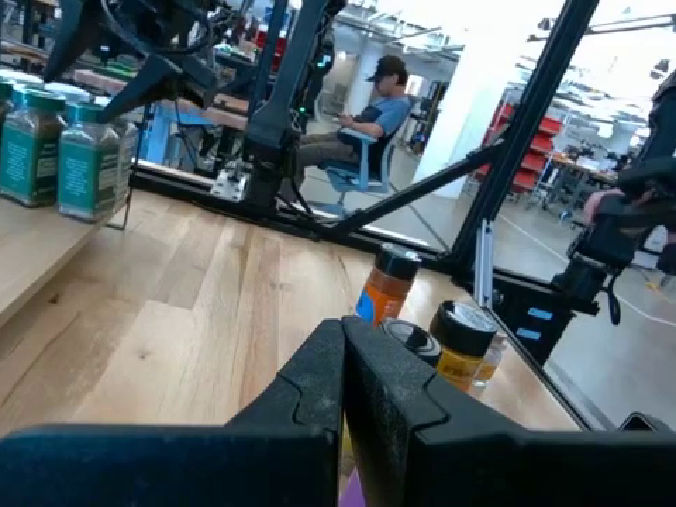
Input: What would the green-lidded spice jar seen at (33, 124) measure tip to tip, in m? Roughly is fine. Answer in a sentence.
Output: The real-world length of the green-lidded spice jar seen at (33, 124) comes to approximately 0.11 m.
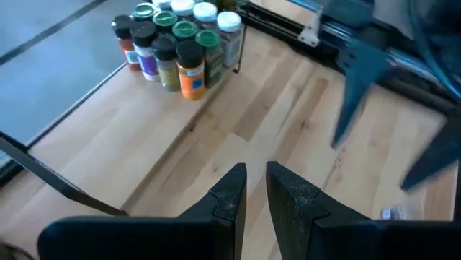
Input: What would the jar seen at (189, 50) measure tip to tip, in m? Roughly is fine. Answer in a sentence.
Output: The real-world length of the jar seen at (189, 50) comes to approximately 0.11 m.
